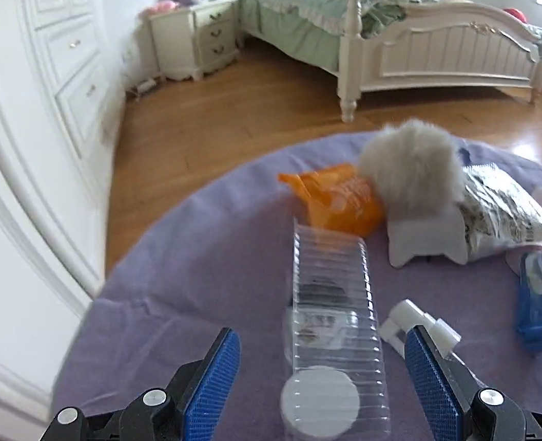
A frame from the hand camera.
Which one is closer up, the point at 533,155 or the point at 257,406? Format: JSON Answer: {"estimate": "point at 257,406"}
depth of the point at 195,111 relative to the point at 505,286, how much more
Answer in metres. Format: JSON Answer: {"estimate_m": 1.54}
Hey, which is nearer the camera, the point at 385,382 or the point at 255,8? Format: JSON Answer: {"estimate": "point at 385,382"}
